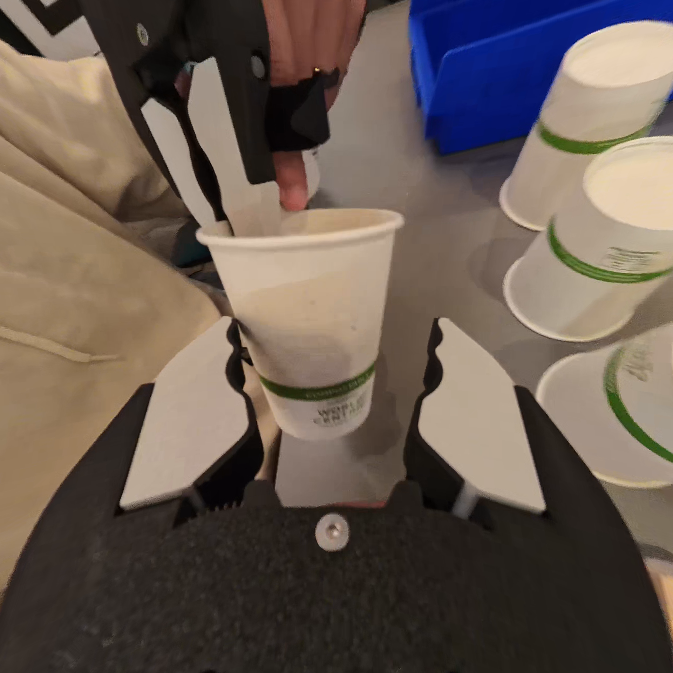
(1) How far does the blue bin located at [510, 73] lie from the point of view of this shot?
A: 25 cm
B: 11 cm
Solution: A
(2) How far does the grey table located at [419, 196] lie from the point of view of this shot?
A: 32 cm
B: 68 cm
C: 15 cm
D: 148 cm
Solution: A
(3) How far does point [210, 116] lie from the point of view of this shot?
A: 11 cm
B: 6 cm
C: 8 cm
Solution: A
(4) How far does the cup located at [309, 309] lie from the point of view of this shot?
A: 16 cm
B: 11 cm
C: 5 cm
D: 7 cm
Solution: B
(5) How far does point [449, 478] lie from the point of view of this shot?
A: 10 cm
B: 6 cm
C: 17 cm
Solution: B
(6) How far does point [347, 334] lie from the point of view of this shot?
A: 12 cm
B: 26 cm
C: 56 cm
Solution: A
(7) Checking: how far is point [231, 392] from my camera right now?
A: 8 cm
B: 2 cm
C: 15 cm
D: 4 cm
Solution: A
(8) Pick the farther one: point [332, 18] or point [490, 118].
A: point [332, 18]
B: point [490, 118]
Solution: B
